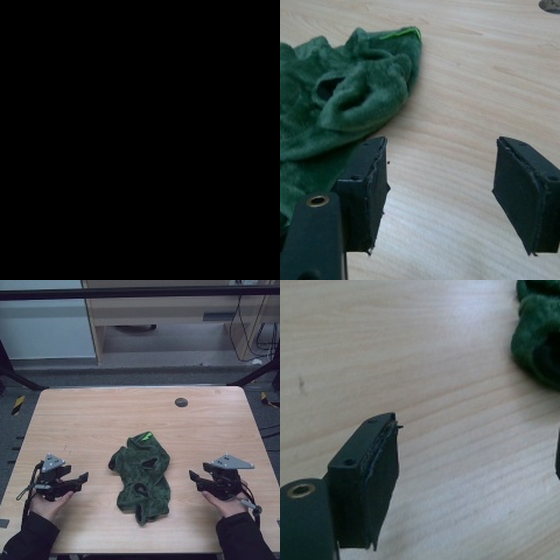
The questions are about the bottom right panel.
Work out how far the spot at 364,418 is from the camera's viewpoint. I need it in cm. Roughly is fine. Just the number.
18
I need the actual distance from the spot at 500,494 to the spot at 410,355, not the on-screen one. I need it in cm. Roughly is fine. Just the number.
11
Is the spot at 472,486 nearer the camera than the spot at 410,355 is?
Yep.
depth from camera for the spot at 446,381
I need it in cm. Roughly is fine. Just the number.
19
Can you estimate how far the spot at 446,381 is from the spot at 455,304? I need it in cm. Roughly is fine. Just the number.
8
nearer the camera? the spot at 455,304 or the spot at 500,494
spot at 500,494
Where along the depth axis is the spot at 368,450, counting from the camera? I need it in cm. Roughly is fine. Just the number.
8
